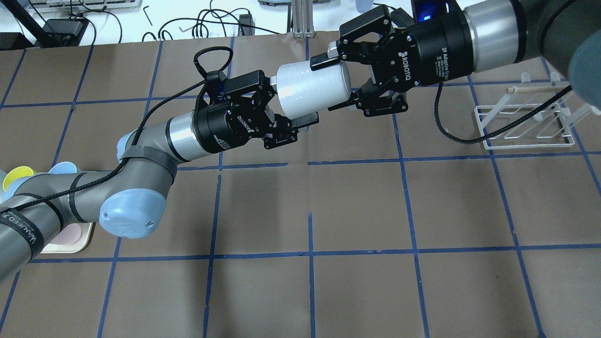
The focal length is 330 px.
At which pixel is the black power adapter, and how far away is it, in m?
(247, 19), 1.209 m
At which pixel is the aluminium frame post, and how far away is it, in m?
(302, 10), 0.974 m
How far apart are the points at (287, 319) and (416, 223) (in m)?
0.38
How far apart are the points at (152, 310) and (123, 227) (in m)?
0.40
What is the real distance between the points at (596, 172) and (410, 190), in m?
0.47
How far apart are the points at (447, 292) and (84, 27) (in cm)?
151.0
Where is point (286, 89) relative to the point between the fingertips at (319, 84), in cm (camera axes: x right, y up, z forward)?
-4.4, -1.1, -2.1
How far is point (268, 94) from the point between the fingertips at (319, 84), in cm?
7.3
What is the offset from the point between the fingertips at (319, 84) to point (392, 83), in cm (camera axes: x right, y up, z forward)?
8.8, -0.7, -3.1
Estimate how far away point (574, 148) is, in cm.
86.2
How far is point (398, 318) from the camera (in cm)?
71.8
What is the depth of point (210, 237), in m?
0.81
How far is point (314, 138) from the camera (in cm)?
91.4
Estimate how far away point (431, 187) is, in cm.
83.6
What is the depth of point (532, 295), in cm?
72.1
